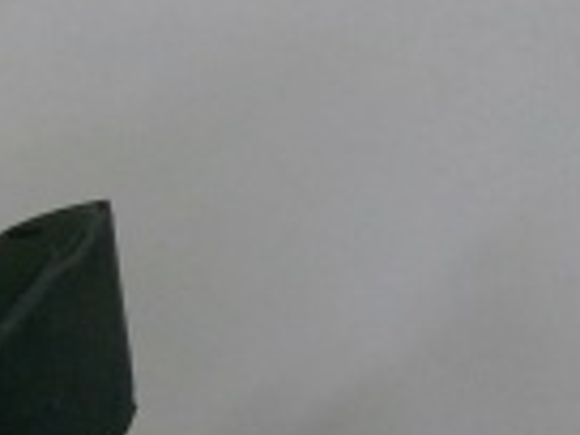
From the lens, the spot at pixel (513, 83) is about 187 millimetres away.
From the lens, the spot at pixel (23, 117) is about 177 millimetres away.
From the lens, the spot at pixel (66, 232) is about 98 millimetres away.
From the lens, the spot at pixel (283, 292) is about 159 millimetres away.
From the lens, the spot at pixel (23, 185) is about 169 millimetres away.
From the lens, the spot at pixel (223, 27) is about 192 millimetres away.
